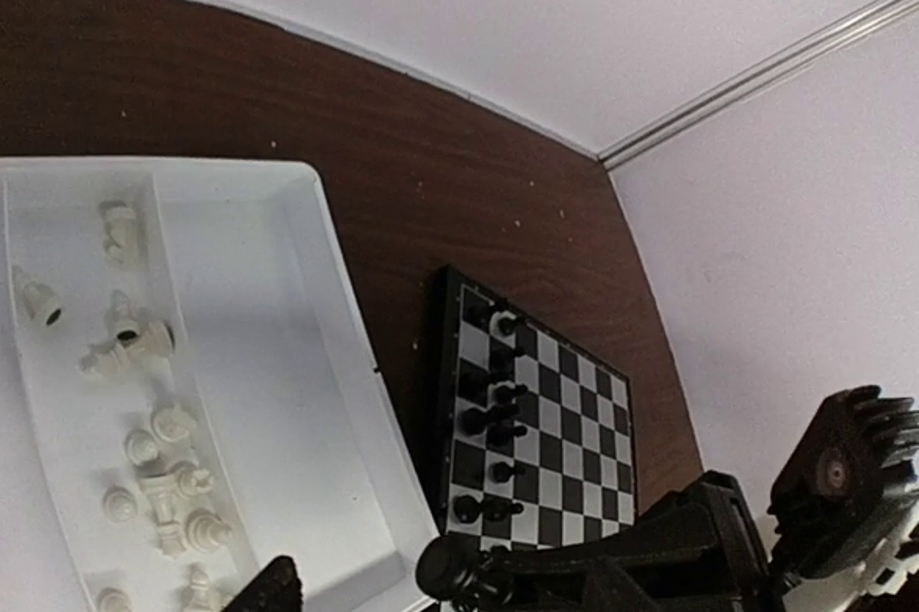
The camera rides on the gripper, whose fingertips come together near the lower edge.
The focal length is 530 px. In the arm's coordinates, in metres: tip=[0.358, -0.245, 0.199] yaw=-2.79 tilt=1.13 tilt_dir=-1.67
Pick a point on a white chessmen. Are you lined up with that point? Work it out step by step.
White chessmen: at (207, 532)
Spot straight below the gripper: (181, 564)
Offset right in the picture ≈ 0.005 m
Offset up in the picture ≈ 0.017 m
Picture right, in the arm's axes = (cos(yaw), sin(yaw)) = (cos(-2.79), sin(-2.79)) = (-0.939, -0.344)
Picture up, in the arm's axes = (-sin(yaw), cos(yaw)) = (0.344, -0.939)
Move = offset right × picture right + offset up × picture up = 0.005 × (-0.939, -0.344) + 0.017 × (0.344, -0.939) = (0.001, -0.018) m
Goal = tip + move = (0.358, -0.245) + (0.001, -0.018) = (0.359, -0.263) m
Length of the move = √(0.001² + (-0.018)²) = 0.018 m
Lined up (within 0.02 m)? 0.018 < 0.02, so yes
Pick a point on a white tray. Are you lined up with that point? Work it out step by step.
White tray: at (273, 363)
Spot straight below the gripper: (181, 564)
Offset right in the picture ≈ 0.035 m
Offset up in the picture ≈ 0.119 m
Picture right, in the arm's axes = (cos(yaw), sin(yaw)) = (cos(-2.79), sin(-2.79)) = (-0.939, -0.344)
Picture up, in the arm's axes = (-sin(yaw), cos(yaw)) = (0.344, -0.939)
Move = offset right × picture right + offset up × picture up = 0.035 × (-0.939, -0.344) + 0.119 × (0.344, -0.939) = (0.008, -0.124) m
Goal = tip + move = (0.358, -0.245) + (0.008, -0.124) = (0.366, -0.369) m
Length of the move = √(0.008² + (-0.124)²) = 0.124 m
Lined up (within 0.02 m)? 0.124 ≥ 0.02, so no
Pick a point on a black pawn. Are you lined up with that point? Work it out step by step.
Black pawn: at (467, 509)
Spot straight below the gripper: (181, 564)
Offset right in the picture ≈ 0.174 m
Offset up in the picture ≈ 0.051 m
Picture right, in the arm's axes = (cos(yaw), sin(yaw)) = (cos(-2.79), sin(-2.79)) = (-0.939, -0.344)
Picture up, in the arm's axes = (-sin(yaw), cos(yaw)) = (0.344, -0.939)
Move = offset right × picture right + offset up × picture up = 0.174 × (-0.939, -0.344) + 0.051 × (0.344, -0.939) = (-0.146, -0.108) m
Goal = tip + move = (0.358, -0.245) + (-0.146, -0.108) = (0.212, -0.353) m
Length of the move = √((-0.146)² + (-0.108)²) = 0.182 m
Lined up (within 0.02 m)? 0.182 ≥ 0.02, so no
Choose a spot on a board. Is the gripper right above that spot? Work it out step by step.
Board: at (575, 453)
Spot straight below the gripper: (181, 564)
Offset right in the picture ≈ 0.317 m
Offset up in the picture ≈ 0.114 m
Picture right, in the arm's axes = (cos(yaw), sin(yaw)) = (cos(-2.79), sin(-2.79)) = (-0.939, -0.344)
Picture up, in the arm's axes = (-sin(yaw), cos(yaw)) = (0.344, -0.939)
Move = offset right × picture right + offset up × picture up = 0.317 × (-0.939, -0.344) + 0.114 × (0.344, -0.939) = (-0.258, -0.216) m
Goal = tip + move = (0.358, -0.245) + (-0.258, -0.216) = (0.100, -0.461) m
Length of the move = √((-0.258)² + (-0.216)²) = 0.336 m
Lined up (within 0.02 m)? 0.336 ≥ 0.02, so no
